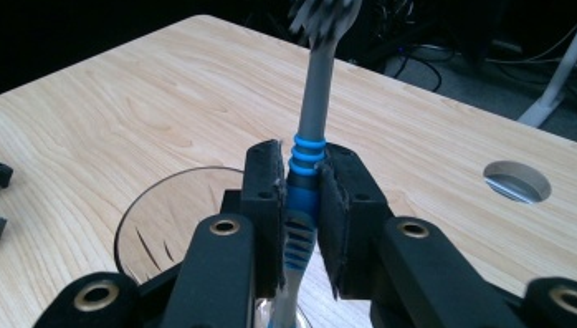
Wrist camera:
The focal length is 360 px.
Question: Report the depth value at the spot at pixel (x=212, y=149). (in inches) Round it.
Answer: Roughly 14 inches.

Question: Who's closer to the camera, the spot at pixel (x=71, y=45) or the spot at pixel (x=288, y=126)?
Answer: The spot at pixel (x=288, y=126).

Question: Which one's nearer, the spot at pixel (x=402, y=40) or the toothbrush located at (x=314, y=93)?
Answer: The toothbrush located at (x=314, y=93).

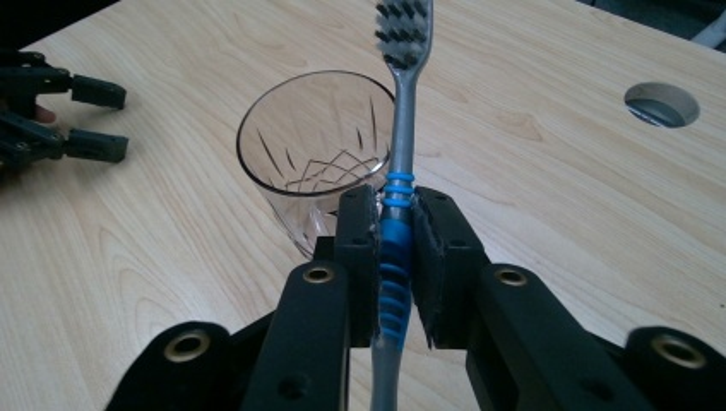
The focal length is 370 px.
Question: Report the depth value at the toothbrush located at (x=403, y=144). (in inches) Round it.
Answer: Roughly 4 inches.

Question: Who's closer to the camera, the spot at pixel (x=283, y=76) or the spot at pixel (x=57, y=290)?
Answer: The spot at pixel (x=57, y=290).

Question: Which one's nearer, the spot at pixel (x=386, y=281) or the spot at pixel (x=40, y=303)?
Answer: The spot at pixel (x=386, y=281).

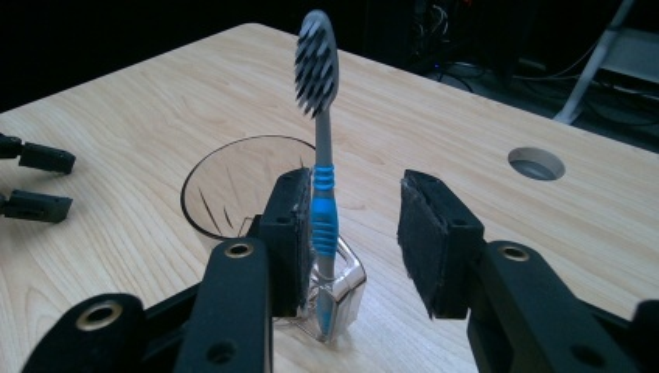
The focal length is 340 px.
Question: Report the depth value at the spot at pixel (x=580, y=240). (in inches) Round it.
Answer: Roughly 10 inches.

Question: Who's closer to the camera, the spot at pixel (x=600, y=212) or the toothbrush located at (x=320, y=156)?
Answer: The toothbrush located at (x=320, y=156).

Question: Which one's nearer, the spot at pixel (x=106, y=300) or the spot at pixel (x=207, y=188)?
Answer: The spot at pixel (x=106, y=300).

